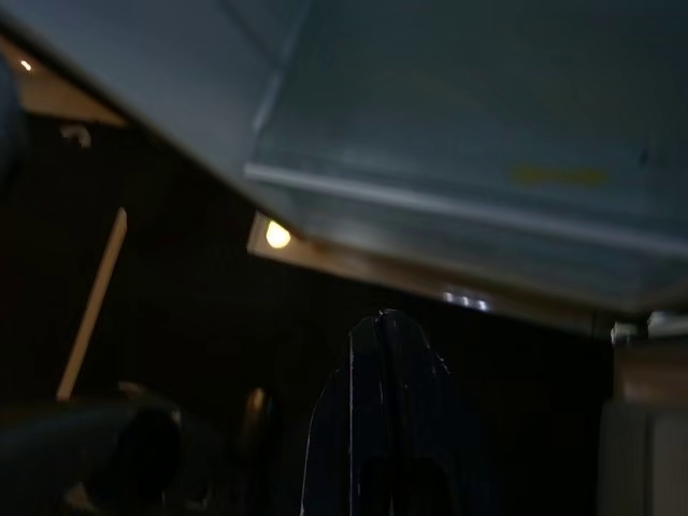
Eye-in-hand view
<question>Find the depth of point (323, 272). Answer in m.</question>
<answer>I'd estimate 0.773 m.</answer>
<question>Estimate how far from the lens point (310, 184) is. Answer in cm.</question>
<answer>It's roughly 44.4 cm from the lens.</answer>
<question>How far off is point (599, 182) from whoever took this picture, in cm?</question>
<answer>The depth is 38.9 cm.</answer>
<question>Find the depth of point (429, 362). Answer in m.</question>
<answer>0.085 m or so.</answer>
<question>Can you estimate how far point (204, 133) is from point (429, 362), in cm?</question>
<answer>Best guess: 39.4 cm.</answer>
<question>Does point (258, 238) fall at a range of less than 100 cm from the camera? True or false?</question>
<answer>True</answer>
